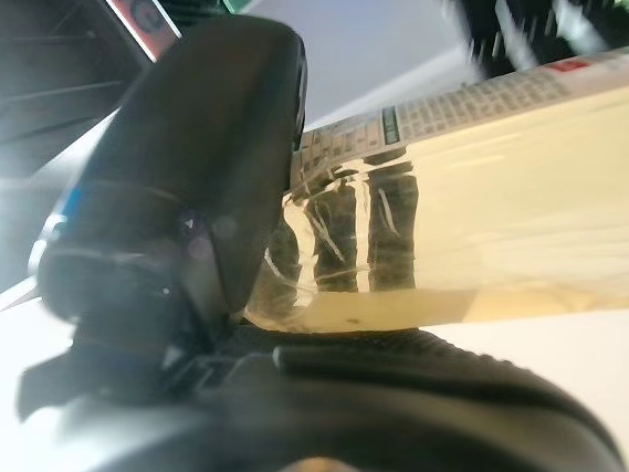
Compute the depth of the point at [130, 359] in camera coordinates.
Roughly 5.2 cm.
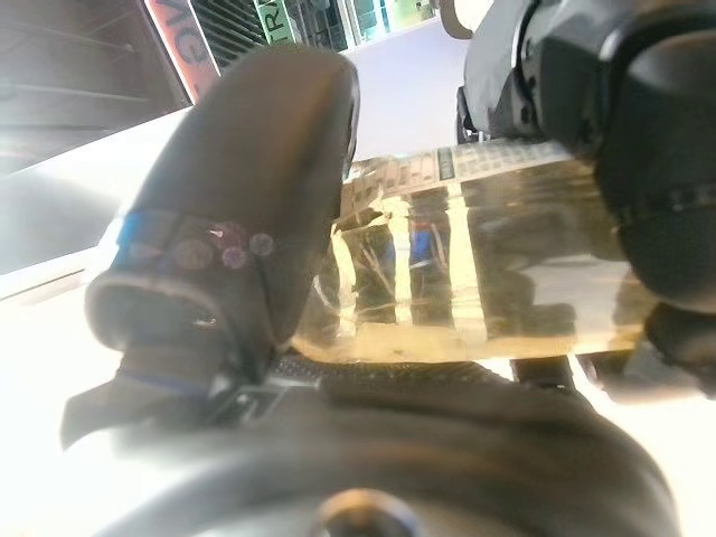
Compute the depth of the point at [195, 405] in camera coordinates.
Roughly 5.4 cm.
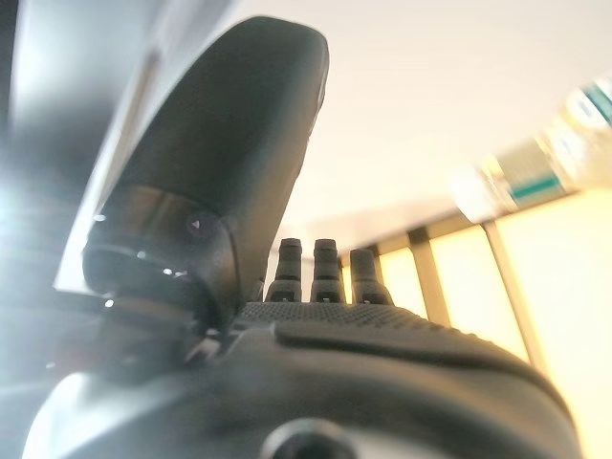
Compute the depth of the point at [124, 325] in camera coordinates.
Roughly 5.6 cm.
